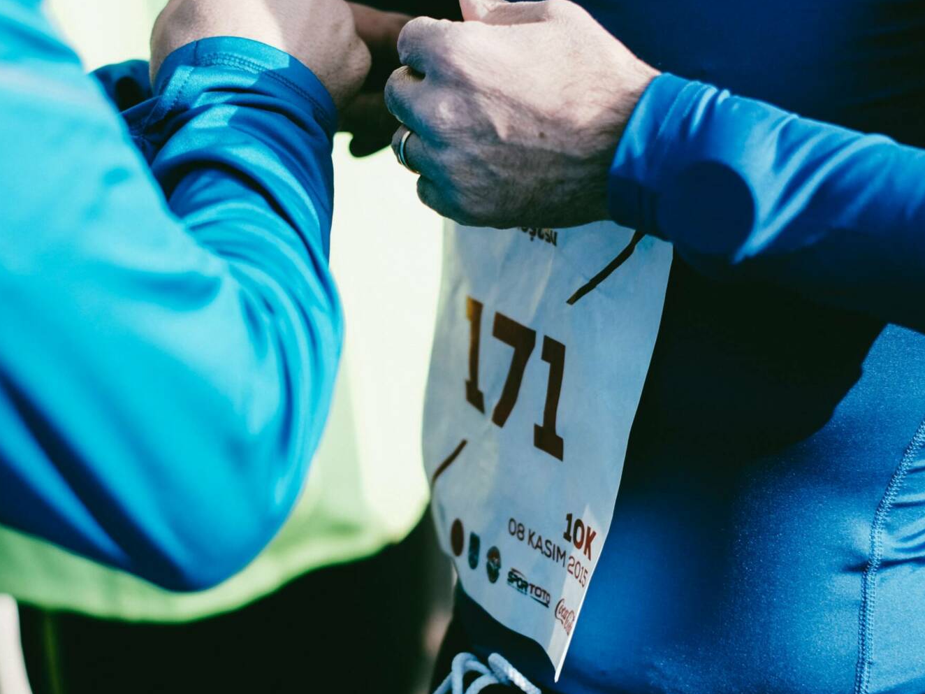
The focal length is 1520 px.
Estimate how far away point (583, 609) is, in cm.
75.3
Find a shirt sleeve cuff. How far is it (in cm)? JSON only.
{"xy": [238, 77], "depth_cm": 65.6}
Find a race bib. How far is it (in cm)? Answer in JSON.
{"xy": [536, 410], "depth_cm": 76.7}
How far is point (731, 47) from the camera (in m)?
0.665
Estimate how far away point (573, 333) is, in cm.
73.8
